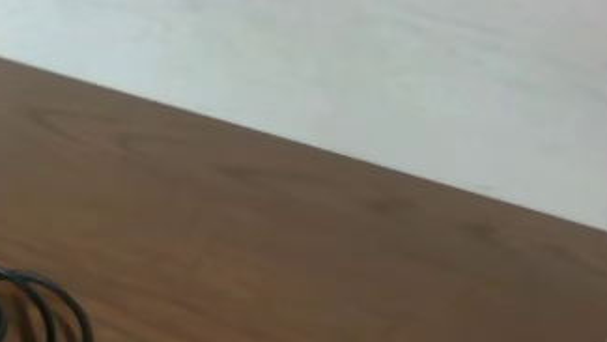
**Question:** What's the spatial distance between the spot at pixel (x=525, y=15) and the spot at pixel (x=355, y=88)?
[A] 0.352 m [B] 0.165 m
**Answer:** B

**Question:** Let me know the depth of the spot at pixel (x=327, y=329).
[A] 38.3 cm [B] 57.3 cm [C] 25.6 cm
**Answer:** A

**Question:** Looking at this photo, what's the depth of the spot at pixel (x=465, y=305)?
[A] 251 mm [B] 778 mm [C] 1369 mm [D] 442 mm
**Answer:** D

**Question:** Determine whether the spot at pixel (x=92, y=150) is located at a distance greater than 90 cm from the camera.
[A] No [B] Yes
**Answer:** A

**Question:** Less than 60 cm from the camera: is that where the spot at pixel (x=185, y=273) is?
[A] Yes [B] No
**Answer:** A

